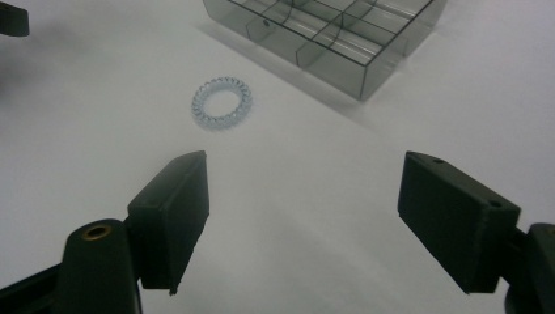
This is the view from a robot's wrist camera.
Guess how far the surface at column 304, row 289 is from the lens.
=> Approximately 16.4 centimeters
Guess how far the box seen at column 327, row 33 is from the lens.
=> Approximately 25.8 centimeters
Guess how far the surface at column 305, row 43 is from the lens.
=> Approximately 20.6 centimeters
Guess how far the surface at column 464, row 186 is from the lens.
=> Approximately 7.4 centimeters
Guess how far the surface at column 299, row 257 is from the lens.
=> Approximately 17.3 centimeters
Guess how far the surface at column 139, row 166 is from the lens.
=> Approximately 22.0 centimeters
